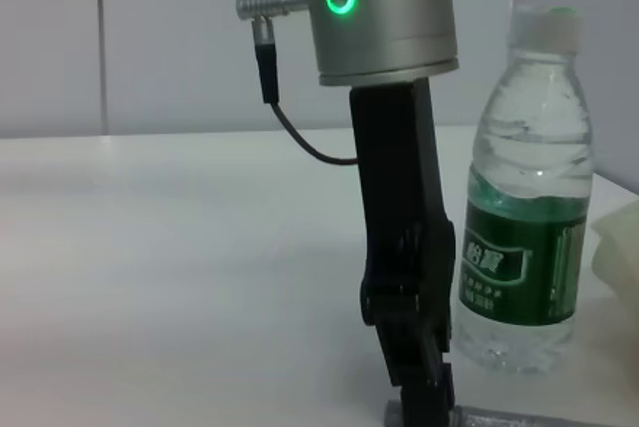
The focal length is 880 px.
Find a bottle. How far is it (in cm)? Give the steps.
Position in the image: (529, 185)
Edges: (505, 368), (553, 10)
Apparent size = √((553 - 505)² + (368 - 10)²) = 361 px
Physical size ≈ 17.4 cm
Depth = focal length × physical size / apparent size = 880 × 17.4 / 361 = 42.4 cm
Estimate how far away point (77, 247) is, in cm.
54.7
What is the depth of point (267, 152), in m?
0.78
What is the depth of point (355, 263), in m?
0.55
